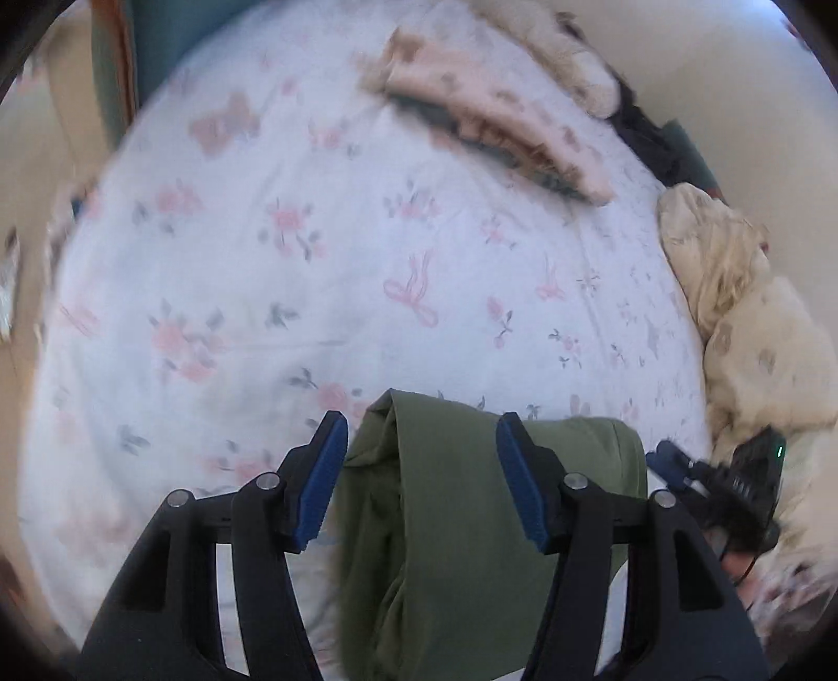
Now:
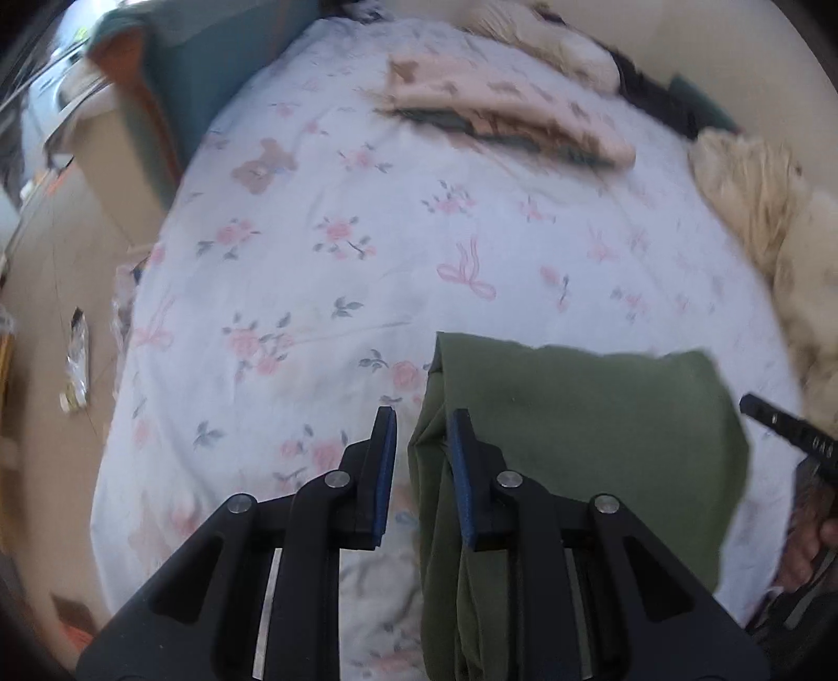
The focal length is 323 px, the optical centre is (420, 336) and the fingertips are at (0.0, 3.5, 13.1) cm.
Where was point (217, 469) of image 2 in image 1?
[142, 479]
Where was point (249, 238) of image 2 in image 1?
[192, 210]
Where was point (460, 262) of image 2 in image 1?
[408, 279]
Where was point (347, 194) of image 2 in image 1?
[306, 176]
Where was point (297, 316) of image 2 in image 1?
[229, 317]
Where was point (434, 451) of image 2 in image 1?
[359, 479]
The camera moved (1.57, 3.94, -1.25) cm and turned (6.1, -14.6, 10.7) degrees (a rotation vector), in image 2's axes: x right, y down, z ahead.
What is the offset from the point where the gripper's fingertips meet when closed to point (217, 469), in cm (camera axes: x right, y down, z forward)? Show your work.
In image 1: (142, 479)
Lens distortion: too large to triangulate
Depth ≈ 15.4 cm
Right of the camera ≈ -12.2 cm
Down from the camera ≈ 7.9 cm
Offset = (right, down, depth) - fingertips = (-12.2, 7.9, 15.4) - (0.0, 3.5, 13.1) = (-12.2, 4.4, 2.3) cm
Between the fingers? no
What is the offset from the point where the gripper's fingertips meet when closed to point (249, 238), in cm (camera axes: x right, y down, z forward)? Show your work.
In image 1: (192, 210)
Lens distortion: large, but it has little effect on this depth
Corrected for the turn = (192, 210) rotated by (-6.1, 14.6, -10.7) degrees = (290, 292)
Shift in y = 292 - 238 = 54 px
Pixels from centre = 292 - 336 = -44 px
Depth = (focal length · move down - pixels from centre · move ahead) / shift = (323 · 3.94 - (-44) · (-1.25)) / 54 = (1272.62 - 55) / 54 = 1217.62 / 54 = 22.5 cm
Right of the camera ≈ -13.7 cm
Down from the camera ≈ -8.0 cm
Offset = (right, down, depth) - fingertips = (-13.7, -8.0, 22.5) - (0.0, 3.5, 13.1) = (-13.7, -11.5, 9.4) cm
Between the fingers? no
